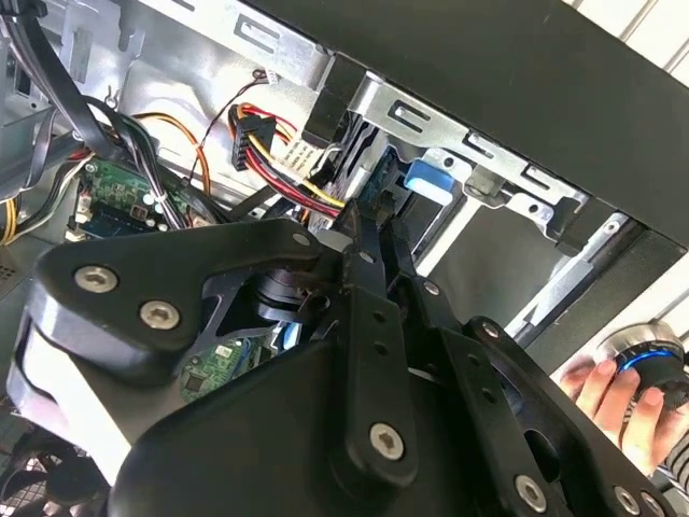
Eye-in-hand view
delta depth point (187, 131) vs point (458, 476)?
205 millimetres.
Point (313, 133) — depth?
125 millimetres.
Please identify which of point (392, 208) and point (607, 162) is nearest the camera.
Point (607, 162).
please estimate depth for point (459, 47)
109 millimetres.
